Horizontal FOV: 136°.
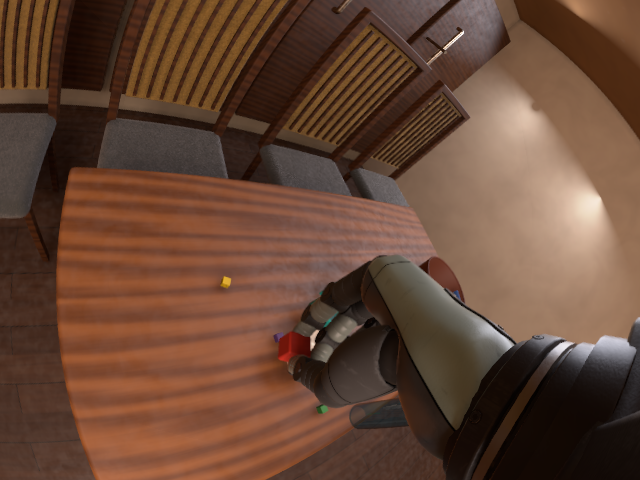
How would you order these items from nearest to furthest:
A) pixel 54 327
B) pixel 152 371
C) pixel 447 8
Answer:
pixel 152 371
pixel 54 327
pixel 447 8

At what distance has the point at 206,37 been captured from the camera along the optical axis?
733 millimetres

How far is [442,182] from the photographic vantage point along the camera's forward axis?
2481mm

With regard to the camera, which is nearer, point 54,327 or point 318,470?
point 54,327

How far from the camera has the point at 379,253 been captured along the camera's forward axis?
1.008 metres

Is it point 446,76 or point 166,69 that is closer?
point 166,69

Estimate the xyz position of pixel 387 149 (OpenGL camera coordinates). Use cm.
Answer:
(48.4, 64.9, -182.7)

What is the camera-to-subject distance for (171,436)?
1.080 feet

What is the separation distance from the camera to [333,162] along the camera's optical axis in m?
1.695

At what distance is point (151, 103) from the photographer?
151.4cm

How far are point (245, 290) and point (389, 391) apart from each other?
1.764ft

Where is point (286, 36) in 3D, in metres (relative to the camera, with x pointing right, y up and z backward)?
(-0.205, 1.243, -1.320)

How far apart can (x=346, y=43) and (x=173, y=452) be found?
1.398 metres

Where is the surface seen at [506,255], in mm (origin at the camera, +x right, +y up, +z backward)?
(1670, -139, -2024)

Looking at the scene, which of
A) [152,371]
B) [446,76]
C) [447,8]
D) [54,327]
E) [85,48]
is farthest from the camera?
[446,76]

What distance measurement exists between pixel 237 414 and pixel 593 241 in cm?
262.1

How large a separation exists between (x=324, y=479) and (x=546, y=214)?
8.265ft

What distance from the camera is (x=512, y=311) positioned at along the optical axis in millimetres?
1957

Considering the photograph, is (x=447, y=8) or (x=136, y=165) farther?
(x=447, y=8)

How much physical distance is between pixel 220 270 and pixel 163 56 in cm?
84.0

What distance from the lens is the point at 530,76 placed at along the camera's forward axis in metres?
1.668

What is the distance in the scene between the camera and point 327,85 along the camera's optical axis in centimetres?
116.0

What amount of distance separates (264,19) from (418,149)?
1.560 meters
